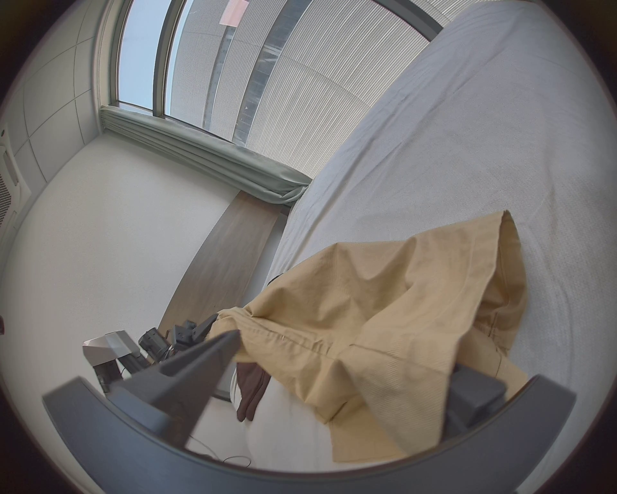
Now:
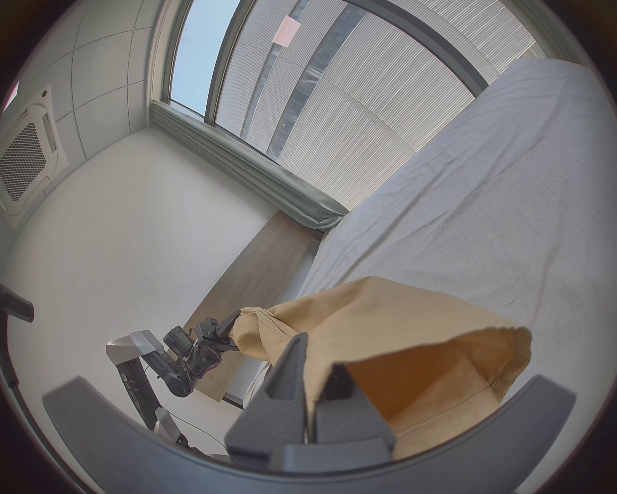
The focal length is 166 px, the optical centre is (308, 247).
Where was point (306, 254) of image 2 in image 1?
[274, 231]
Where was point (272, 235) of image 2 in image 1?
[236, 218]
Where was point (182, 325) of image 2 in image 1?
[157, 327]
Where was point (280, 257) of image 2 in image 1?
[246, 239]
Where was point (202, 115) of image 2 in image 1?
[150, 109]
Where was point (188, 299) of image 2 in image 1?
[158, 298]
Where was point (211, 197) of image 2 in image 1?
[169, 190]
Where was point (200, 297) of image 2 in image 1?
[169, 294]
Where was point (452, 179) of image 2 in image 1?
[406, 112]
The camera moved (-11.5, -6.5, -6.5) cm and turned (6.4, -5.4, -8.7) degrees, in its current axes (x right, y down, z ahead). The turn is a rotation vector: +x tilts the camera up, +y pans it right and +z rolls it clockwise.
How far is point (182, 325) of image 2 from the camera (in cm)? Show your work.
Match in image 1: (157, 327)
Lens distortion: too large to triangulate
Depth ≈ 76.9 cm
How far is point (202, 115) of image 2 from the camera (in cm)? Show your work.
Match in image 1: (150, 109)
Lens distortion: too large to triangulate
Depth ≈ 127.7 cm
